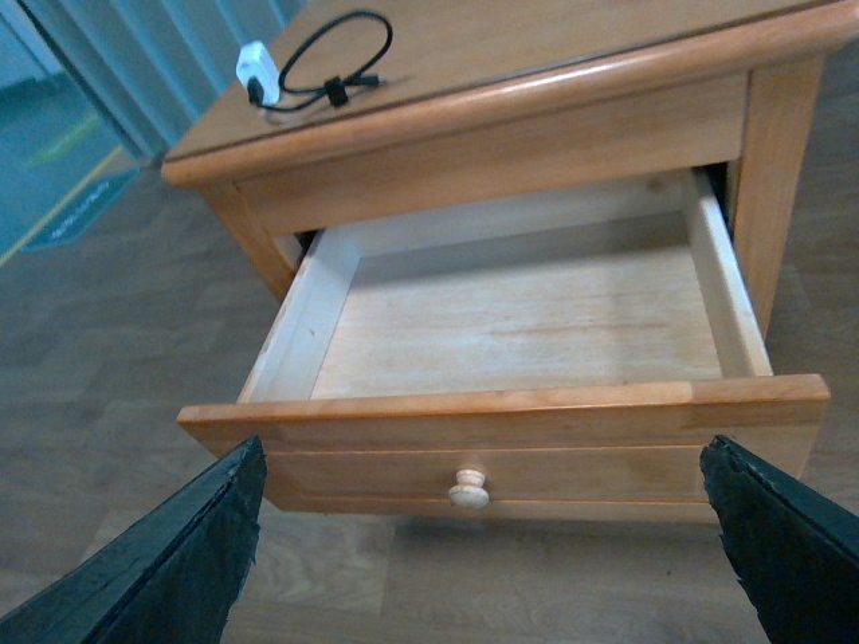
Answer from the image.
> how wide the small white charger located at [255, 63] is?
3.1 centimeters
